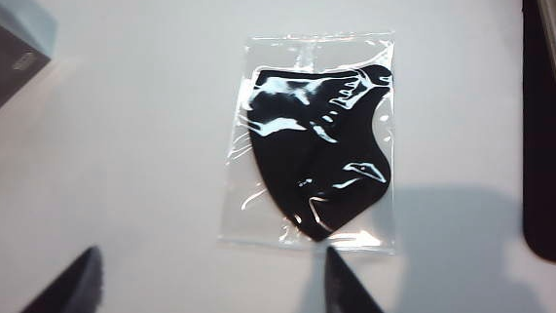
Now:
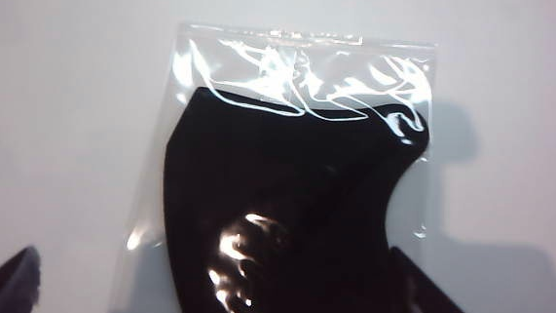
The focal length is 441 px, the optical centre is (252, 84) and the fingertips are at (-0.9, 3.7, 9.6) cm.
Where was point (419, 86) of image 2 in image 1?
[385, 54]
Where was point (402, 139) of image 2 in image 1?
[377, 84]
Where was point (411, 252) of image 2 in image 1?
[384, 149]
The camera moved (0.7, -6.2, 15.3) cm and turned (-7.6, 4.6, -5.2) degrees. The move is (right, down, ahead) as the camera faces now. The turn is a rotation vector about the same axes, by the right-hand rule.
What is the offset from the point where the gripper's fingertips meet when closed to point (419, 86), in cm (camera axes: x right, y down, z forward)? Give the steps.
Same point in image 1: (385, 54)
Lens distortion: small
With the camera's turn undone = (385, 54) rotated by (7.6, -4.6, 5.2) degrees = (354, 6)
Disparity in y = 6 - 86 = -80 px
Pixels from centre = 6 - 84 = -78 px
Depth = (focal length · move down - pixels from centre · move ahead) / disparity = (441 · (-6.2) - (-78) · 15.3) / (-80) = (-2734.2 - (-1193.4)) / (-80) = -1540.8 / (-80) = 19.3 cm
Right of the camera = (x - centre x) · depth / focal length = (419 - 252) · 19.3 / 441 = 7.3 cm
Down from the camera = (y - centre y) · depth / focal length = (86 - 84) · 19.3 / 441 = 0.1 cm
Offset = (right, down, depth) - fingertips = (7.3, 0.1, 19.3) - (-0.9, 3.7, 9.6) = (8.2, -3.6, 9.7) cm
Between the fingers? no
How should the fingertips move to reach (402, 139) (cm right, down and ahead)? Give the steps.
Same point in image 1: (377, 84)
Lens distortion: small
With the camera's turn undone = (377, 84) rotated by (7.6, -4.6, 5.2) degrees = (342, 35)
Disparity in y = 35 - 139 = -104 px
Pixels from centre = 35 - 84 = -49 px
Depth = (focal length · move down - pixels from centre · move ahead) / disparity = (441 · (-6.2) - (-49) · 15.3) / (-104) = (-2734.2 - (-749.7)) / (-104) = -1984.5 / (-104) = 19.1 cm
Right of the camera = (x - centre x) · depth / focal length = (402 - 252) · 19.1 / 441 = 6.5 cm
Down from the camera = (y - centre y) · depth / focal length = (139 - 84) · 19.1 / 441 = 2.4 cm
Offset = (right, down, depth) - fingertips = (6.5, 2.4, 19.1) - (-0.9, 3.7, 9.6) = (7.4, -1.3, 9.5) cm
Between the fingers? no
